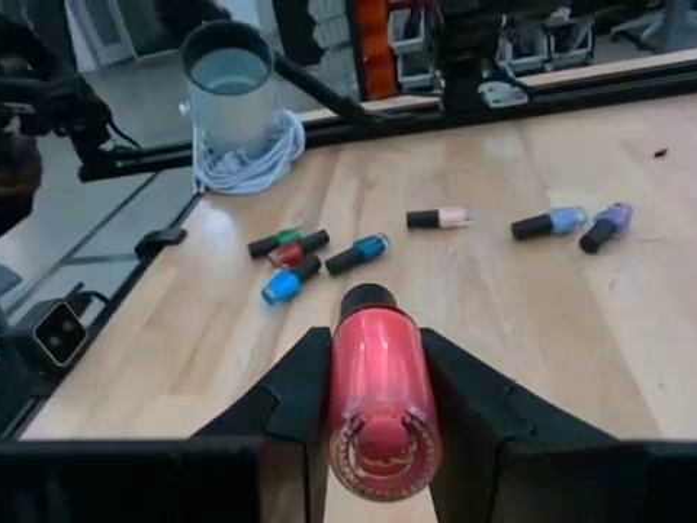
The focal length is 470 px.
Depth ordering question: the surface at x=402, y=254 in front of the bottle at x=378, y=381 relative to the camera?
No.
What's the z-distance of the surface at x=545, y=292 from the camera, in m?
0.359 m.
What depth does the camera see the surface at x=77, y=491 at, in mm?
35 mm.
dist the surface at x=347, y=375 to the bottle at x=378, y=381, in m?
0.006 m.
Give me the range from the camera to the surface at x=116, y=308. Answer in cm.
44.1 cm.
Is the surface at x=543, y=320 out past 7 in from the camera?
Yes.
